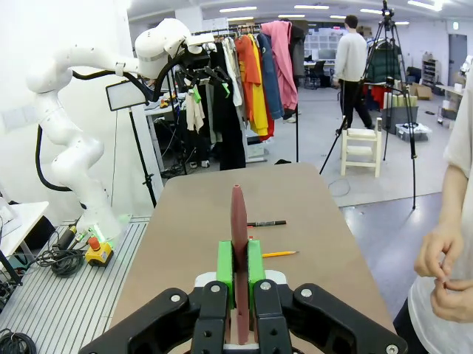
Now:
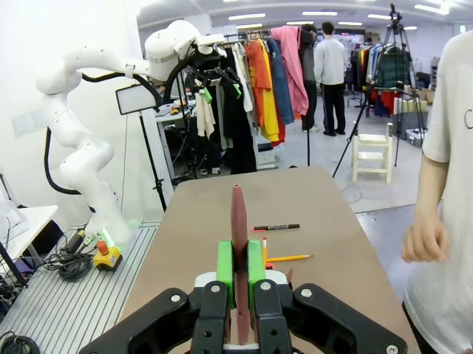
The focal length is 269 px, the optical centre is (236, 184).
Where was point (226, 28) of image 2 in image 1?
[217, 21]
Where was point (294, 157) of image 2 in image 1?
[283, 151]
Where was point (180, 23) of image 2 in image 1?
[171, 22]
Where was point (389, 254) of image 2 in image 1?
[376, 247]
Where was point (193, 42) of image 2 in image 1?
[183, 42]
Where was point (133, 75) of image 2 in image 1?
[123, 73]
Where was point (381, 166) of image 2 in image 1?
[370, 160]
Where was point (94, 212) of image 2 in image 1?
[85, 208]
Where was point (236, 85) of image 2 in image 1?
[225, 84]
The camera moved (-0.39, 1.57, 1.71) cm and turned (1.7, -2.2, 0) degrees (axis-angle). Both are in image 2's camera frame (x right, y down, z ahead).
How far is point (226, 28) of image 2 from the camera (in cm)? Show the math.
In image 1: (217, 21)
Lens distortion: too large to triangulate
Estimated depth ≈ 589.7 cm
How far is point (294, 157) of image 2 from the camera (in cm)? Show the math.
In image 1: (283, 151)
Lens distortion: small
Corrected for the turn = (283, 151) rotated by (-1.7, 2.2, 0) degrees = (294, 159)
Parallax in y = 159 − 157 = 2 px, too small to triangulate
Estimated depth ≈ 340.1 cm
